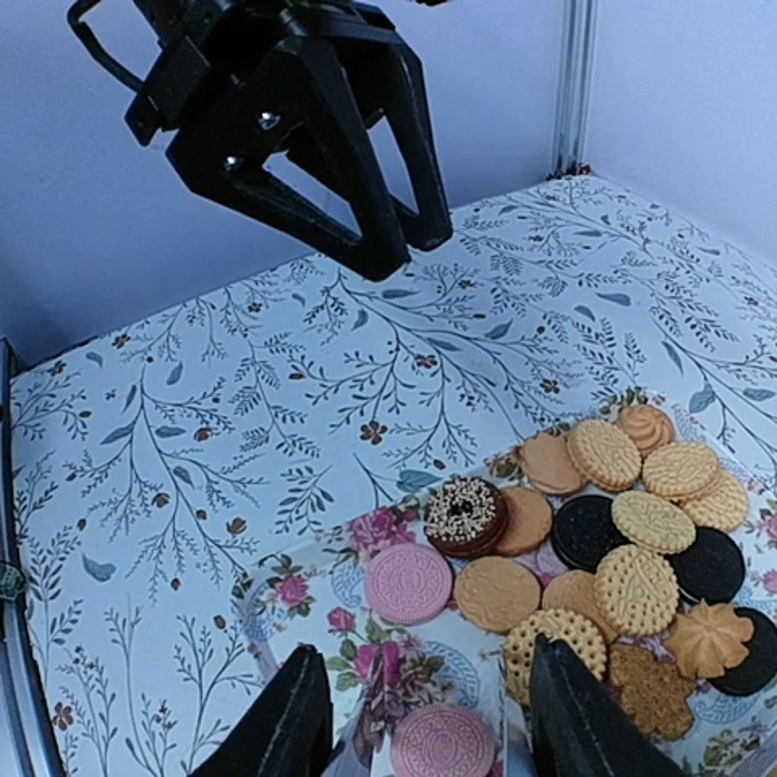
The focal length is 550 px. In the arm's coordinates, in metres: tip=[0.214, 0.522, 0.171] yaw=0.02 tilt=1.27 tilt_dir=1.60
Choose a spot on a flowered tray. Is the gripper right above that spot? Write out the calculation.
Flowered tray: pixel (303, 598)
Going straight down, the gripper lands at: (437, 774)
Offset right in the picture ~ -0.067 m
Offset up in the picture ~ 0.089 m
Picture right, in the arm's axes = (cos(yaw), sin(yaw)) = (cos(0.02), sin(0.02)) = (1.000, 0.020)
Picture up, in the arm's axes = (-sin(yaw), cos(yaw)) = (-0.020, 1.000)
Move = offset right * picture right + offset up * picture up = -0.067 * (1.000, 0.020) + 0.089 * (-0.020, 1.000) = (-0.069, 0.088) m
Target = tip + move = (0.214, 0.522) + (-0.069, 0.088) = (0.145, 0.610) m
Distance to move = sqrt((-0.069)**2 + 0.088**2) = 0.112 m
Lined up (within 0.02 m)? 0.112 >= 0.02, so no
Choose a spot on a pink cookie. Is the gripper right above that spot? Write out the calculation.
Pink cookie: pixel (408, 586)
Going straight down, the gripper lands at: (437, 774)
Offset right in the picture ~ -0.012 m
Offset up in the picture ~ 0.093 m
Picture right, in the arm's axes = (cos(yaw), sin(yaw)) = (cos(0.02), sin(0.02)) = (1.000, 0.020)
Picture up, in the arm's axes = (-sin(yaw), cos(yaw)) = (-0.020, 1.000)
Move = offset right * picture right + offset up * picture up = -0.012 * (1.000, 0.020) + 0.093 * (-0.020, 1.000) = (-0.014, 0.093) m
Target = tip + move = (0.214, 0.522) + (-0.014, 0.093) = (0.200, 0.615) m
Distance to move = sqrt((-0.014)**2 + 0.093**2) = 0.094 m
Lined up (within 0.02 m)? 0.094 >= 0.02, so no
